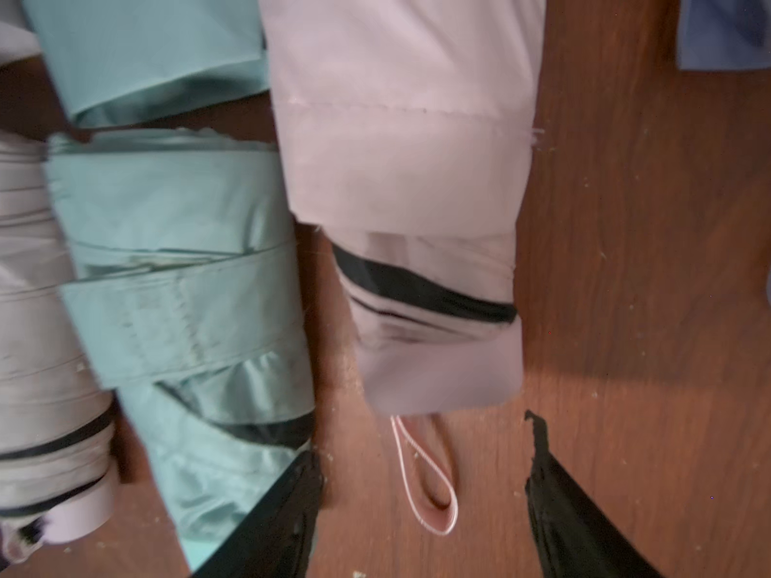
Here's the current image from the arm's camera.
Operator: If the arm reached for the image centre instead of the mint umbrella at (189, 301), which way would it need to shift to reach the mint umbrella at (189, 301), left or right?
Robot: Left
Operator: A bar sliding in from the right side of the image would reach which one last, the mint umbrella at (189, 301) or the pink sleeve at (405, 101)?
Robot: The mint umbrella
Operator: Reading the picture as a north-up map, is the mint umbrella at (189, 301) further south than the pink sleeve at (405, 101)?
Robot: Yes
